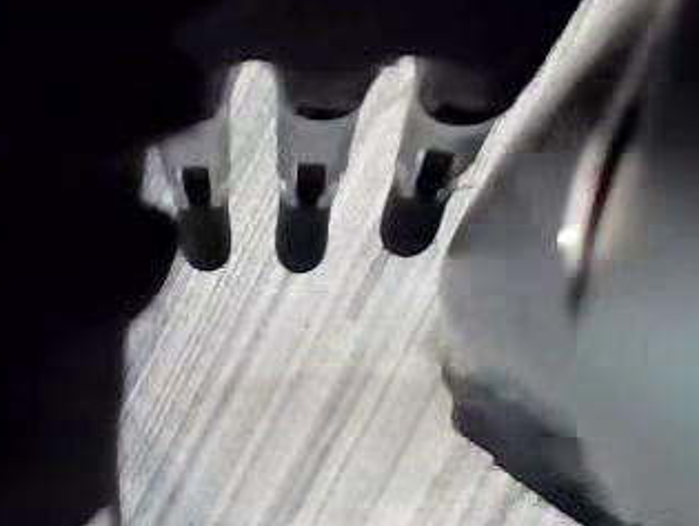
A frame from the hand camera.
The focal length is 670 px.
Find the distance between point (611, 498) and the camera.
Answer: Approximately 11.2cm.
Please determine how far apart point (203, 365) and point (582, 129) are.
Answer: Just about 48.4cm.
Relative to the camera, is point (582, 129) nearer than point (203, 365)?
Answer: Yes.
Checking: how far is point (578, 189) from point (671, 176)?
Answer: About 1.9cm apart.
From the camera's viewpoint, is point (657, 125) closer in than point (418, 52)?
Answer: No.
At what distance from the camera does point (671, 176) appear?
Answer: 8.6cm from the camera.
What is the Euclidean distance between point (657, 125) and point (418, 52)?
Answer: They're about 3.9cm apart.
